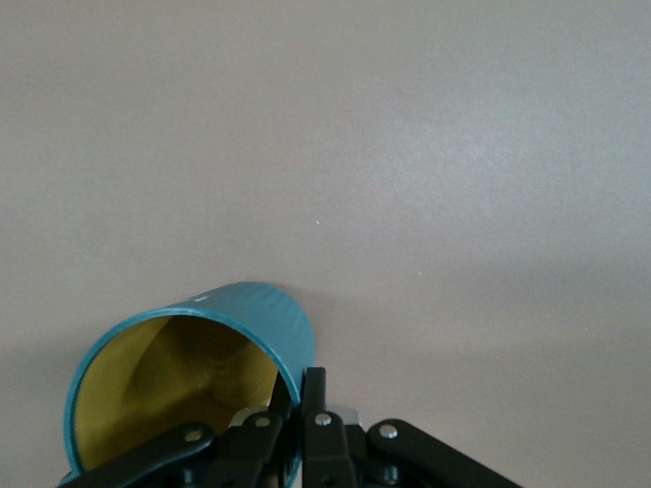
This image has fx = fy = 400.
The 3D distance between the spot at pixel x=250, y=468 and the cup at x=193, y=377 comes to 0.129 meters.
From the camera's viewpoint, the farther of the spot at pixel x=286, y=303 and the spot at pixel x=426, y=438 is the spot at pixel x=286, y=303.
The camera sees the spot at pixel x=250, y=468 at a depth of 0.089 meters.
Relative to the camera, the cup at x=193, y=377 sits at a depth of 0.205 meters.
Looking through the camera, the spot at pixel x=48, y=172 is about 0.221 meters away.
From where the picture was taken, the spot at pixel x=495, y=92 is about 0.239 meters away.
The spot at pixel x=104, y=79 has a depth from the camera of 0.224 meters.
